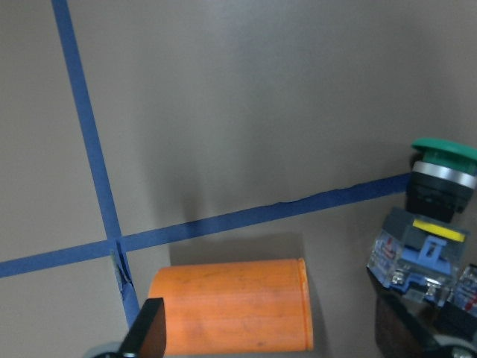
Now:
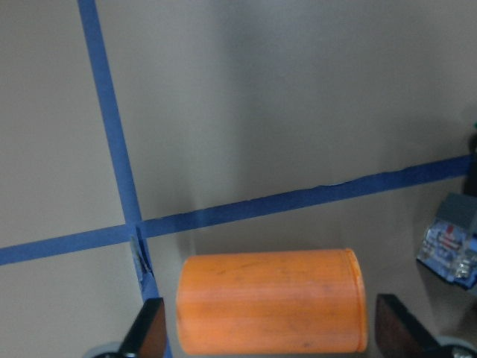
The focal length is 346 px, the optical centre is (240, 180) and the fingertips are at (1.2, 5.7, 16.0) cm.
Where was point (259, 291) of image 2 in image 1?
[218, 297]
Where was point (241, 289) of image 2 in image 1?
[203, 295]
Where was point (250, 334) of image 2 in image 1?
[210, 335]
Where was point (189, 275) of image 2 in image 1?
[159, 284]
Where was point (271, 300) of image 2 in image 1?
[229, 304]
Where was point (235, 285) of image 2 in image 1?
[198, 292]
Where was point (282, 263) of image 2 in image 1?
[240, 272]
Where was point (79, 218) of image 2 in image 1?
[66, 236]
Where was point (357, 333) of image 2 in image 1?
[303, 332]
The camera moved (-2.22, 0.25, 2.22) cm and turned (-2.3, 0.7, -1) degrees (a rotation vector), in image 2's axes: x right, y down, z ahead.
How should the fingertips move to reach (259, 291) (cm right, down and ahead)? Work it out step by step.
Match in image 1: (218, 297)
Lens distortion: small
Without the rotation = (218, 297) rotated by (2.3, -0.7, 1) degrees = (212, 281)
Parallax in x = 212 - 259 = -47 px
Pixels from centre = 212 - 240 = -28 px
Depth = (focal length * move right - pixels from centre * move ahead) / parallax = (346 * (-2.22) - (-28) * 2.22) / (-47) = (-768.12 - (-62.16)) / (-47) = -705.96 / (-47) = 15.0 cm
Right of the camera = (x - centre x) * depth / focal length = (259 - 240) * 15.0 / 346 = 0.8 cm
Down from the camera = (y - centre y) * depth / focal length = (291 - 180) * 15.0 / 346 = 4.8 cm
Offset = (right, down, depth) - fingertips = (0.8, 4.8, 15.0) - (1.2, 5.7, 16.0) = (-0.4, -0.9, -1.0) cm
Between the fingers? maybe
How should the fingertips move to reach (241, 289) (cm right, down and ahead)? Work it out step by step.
Match in image 1: (203, 295)
Lens distortion: small
Without the rotation = (203, 295) rotated by (2.3, -0.7, 1) degrees = (197, 279)
Parallax in x = 197 - 241 = -44 px
Pixels from centre = 197 - 240 = -43 px
Depth = (focal length * move right - pixels from centre * move ahead) / parallax = (346 * (-2.22) - (-43) * 2.22) / (-44) = (-768.12 - (-95.46)) / (-44) = -672.66 / (-44) = 15.3 cm
Right of the camera = (x - centre x) * depth / focal length = (241 - 240) * 15.3 / 346 = 0.0 cm
Down from the camera = (y - centre y) * depth / focal length = (289 - 180) * 15.3 / 346 = 4.8 cm
Offset = (right, down, depth) - fingertips = (0.0, 4.8, 15.3) - (1.2, 5.7, 16.0) = (-1.2, -0.9, -0.7) cm
Between the fingers? maybe
